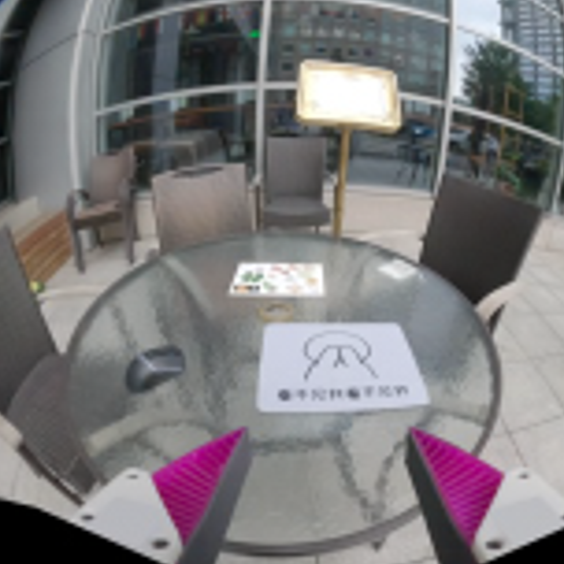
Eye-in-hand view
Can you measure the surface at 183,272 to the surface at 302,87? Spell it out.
Ninety-one centimetres.
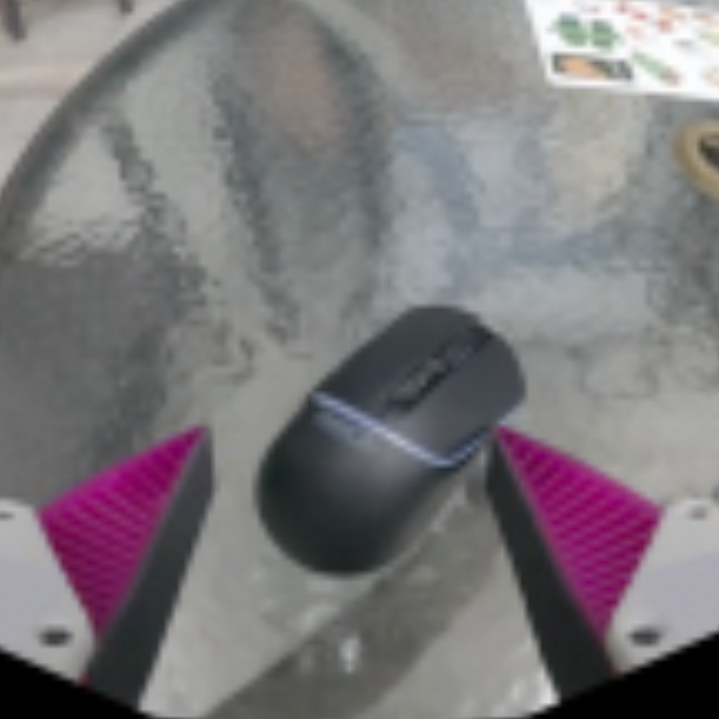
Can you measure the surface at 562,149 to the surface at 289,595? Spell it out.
Twenty-seven centimetres.
